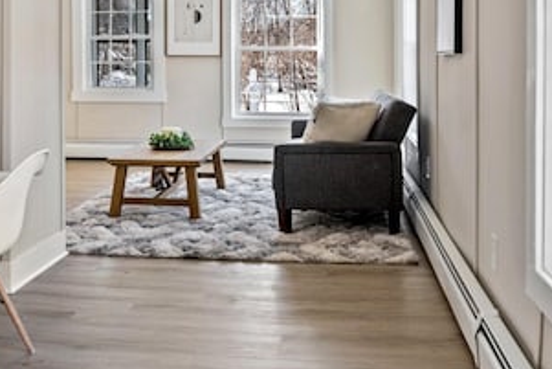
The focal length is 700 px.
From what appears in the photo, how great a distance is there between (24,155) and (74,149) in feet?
15.3

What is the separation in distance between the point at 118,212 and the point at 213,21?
11.5 ft

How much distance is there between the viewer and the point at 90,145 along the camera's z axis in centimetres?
806

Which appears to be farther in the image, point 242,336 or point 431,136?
point 431,136

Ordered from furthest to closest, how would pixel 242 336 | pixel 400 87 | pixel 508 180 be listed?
pixel 400 87 → pixel 242 336 → pixel 508 180

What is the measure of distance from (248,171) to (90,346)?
453 centimetres

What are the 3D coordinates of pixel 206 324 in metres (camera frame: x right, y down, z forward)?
(-0.30, 0.59, 3.06)

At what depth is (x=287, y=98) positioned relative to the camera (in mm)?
7936

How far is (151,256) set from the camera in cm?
408

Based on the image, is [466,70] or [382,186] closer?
[466,70]

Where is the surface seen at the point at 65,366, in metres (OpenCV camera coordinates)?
(-0.77, 0.66, 2.58)

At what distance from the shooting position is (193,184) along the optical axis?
4.93 m

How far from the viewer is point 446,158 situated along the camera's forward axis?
386 centimetres

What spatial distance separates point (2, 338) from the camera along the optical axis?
2803mm

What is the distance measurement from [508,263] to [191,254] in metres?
2.12

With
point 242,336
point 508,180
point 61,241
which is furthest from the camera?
point 61,241

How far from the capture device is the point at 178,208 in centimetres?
532

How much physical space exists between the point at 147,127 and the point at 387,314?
532cm

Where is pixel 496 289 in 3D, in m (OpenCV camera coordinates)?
(0.77, 0.36, 2.61)

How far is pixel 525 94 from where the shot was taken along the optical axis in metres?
2.05

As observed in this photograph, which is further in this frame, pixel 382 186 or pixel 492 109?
pixel 382 186

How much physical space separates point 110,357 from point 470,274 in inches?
57.8

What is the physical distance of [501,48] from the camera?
2401 mm
